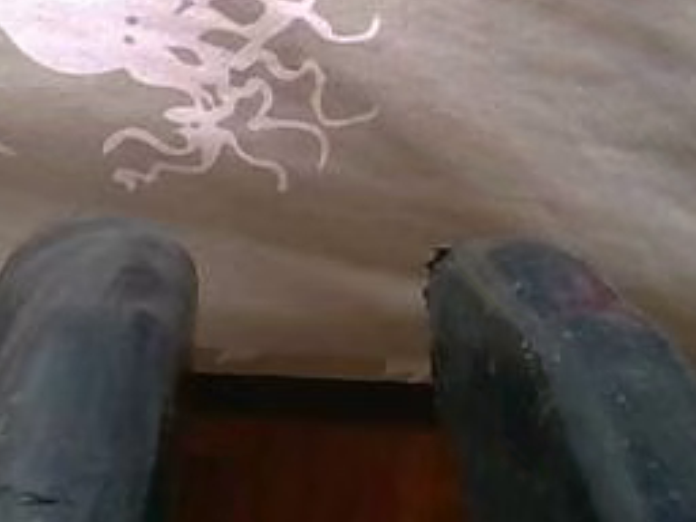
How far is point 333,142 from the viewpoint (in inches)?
9.12

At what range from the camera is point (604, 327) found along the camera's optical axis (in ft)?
0.26

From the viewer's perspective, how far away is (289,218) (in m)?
0.24

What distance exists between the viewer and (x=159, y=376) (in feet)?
0.23

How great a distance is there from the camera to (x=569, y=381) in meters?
0.07

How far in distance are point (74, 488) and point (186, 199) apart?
7.05 inches

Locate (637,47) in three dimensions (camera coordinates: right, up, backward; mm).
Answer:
(61, 46, -237)

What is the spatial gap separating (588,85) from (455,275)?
0.15m

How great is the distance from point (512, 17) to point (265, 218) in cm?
6.8

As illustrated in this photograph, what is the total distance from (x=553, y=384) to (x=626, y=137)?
0.18 metres

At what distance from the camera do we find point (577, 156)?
242mm

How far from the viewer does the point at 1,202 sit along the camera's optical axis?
227mm

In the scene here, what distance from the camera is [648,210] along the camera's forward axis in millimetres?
250

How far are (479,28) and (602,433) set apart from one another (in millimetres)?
172

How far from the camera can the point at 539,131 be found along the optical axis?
238 millimetres

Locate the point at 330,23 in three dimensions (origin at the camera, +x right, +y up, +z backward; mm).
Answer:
(-4, 49, -222)

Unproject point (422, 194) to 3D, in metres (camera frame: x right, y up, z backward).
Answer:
(0.015, 0.015, -0.240)
